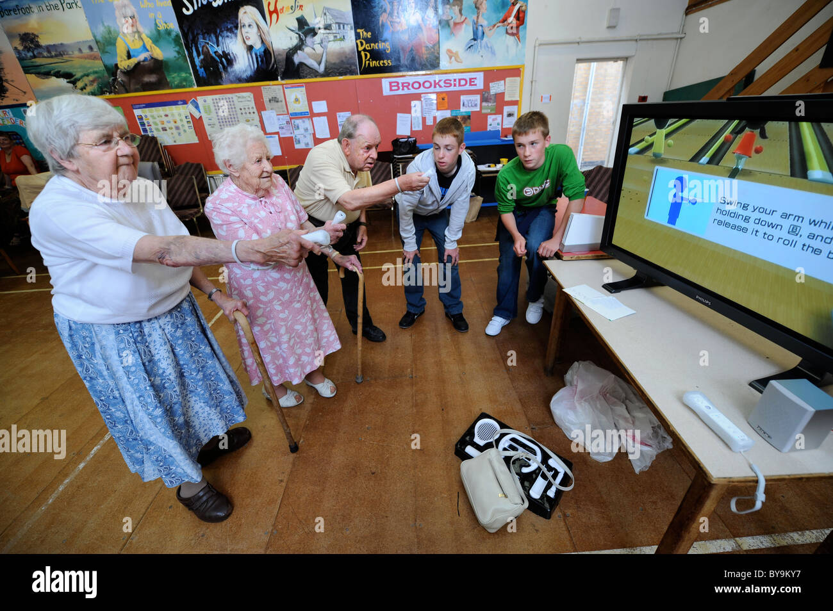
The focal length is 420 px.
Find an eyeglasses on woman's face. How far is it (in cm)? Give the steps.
Pixel: (113, 141)
Edge pixels: (79, 144), (141, 138)
Size in pixels = sqrt((141 - 79)^2 + (144 - 138)^2) = 62 px
Real size: about 13.7 cm
Distance = focal length * real size / size in pixels = 420 * 13.7 / 62 = 92.8 cm
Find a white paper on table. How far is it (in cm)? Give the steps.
Pixel: (600, 302)
Edge pixels: (564, 289), (635, 313)
Size in pixels = sqrt((635 - 564)^2 + (313 - 289)^2) = 75 px
Real size: about 22.5 cm
Distance = focal length * real size / size in pixels = 420 * 22.5 / 75 = 126.0 cm
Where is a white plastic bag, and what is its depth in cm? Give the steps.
Pixel: (607, 417)
Edge pixels: (564, 381), (657, 454)
Size in pixels = sqrt((657 - 564)^2 + (454 - 381)^2) = 118 px
Real size: about 39.9 cm
Distance = focal length * real size / size in pixels = 420 * 39.9 / 118 = 142.0 cm
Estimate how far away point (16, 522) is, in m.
1.301
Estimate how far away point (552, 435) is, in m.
1.439
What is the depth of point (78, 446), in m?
1.551
